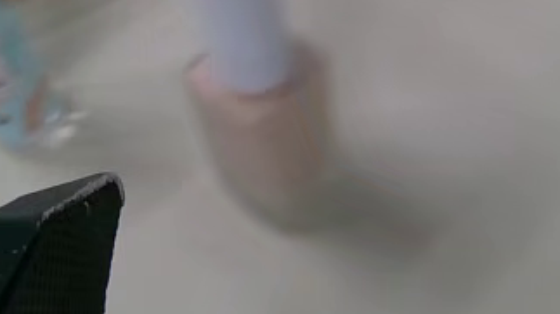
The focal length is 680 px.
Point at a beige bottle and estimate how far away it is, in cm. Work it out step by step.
Position in the image: (255, 85)
Opposite edges: (189, 94), (312, 51)
Size in pixels = √((312 − 189)² + (94 − 51)²) = 130 px
True size ≈ 3.6 cm
Distance from the camera = focal length × true size / size in pixels = 680 × 3.6 / 130 = 18.8 cm
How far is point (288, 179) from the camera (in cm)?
21.1
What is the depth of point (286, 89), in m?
0.182
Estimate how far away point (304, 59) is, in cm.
18.7
